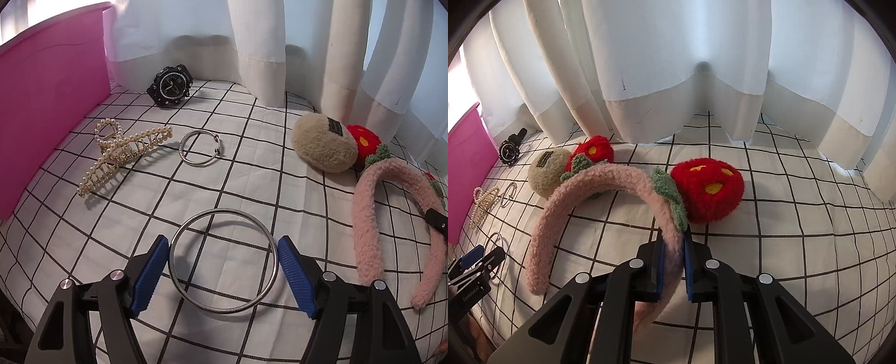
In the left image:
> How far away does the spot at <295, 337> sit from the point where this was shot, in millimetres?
88 mm
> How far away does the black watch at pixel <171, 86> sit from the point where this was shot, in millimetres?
229 mm
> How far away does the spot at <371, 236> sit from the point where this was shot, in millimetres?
112 mm
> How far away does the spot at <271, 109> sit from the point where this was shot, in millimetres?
250 mm
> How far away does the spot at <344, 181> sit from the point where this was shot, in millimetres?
173 mm
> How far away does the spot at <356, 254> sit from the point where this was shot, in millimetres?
121 mm
